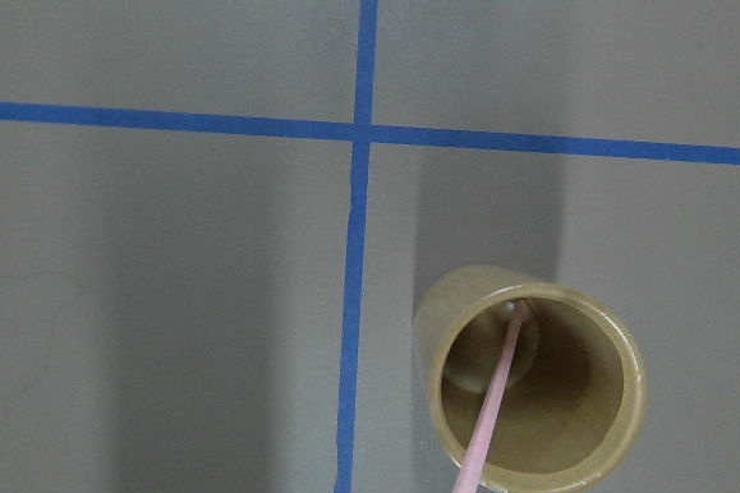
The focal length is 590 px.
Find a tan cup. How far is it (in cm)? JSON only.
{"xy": [537, 383], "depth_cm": 31.8}
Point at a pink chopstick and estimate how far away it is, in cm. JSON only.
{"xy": [474, 455], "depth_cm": 21.3}
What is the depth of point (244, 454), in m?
0.34
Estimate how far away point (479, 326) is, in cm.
33.6
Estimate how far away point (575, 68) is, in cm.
34.3
